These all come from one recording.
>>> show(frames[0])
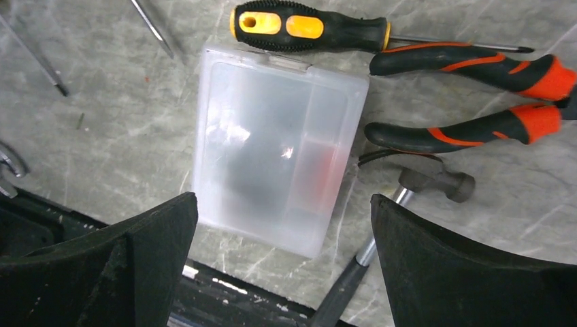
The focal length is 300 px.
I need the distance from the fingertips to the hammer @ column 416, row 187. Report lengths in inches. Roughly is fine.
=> 3 inches
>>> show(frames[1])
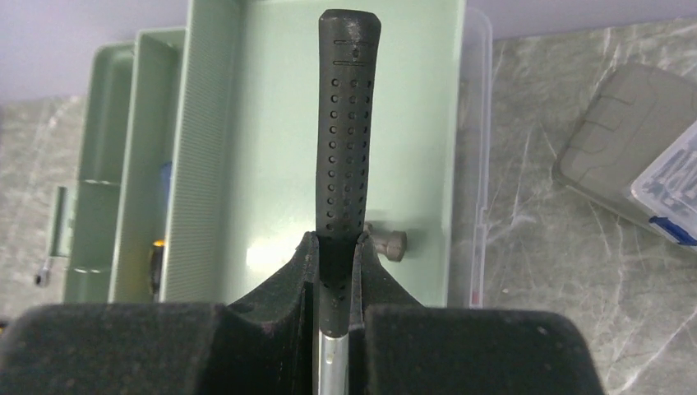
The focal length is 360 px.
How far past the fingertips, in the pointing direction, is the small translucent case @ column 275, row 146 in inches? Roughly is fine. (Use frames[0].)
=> 1 inch
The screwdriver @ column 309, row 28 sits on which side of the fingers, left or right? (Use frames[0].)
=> right
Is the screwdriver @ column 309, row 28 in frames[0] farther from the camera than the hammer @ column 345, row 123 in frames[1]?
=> yes
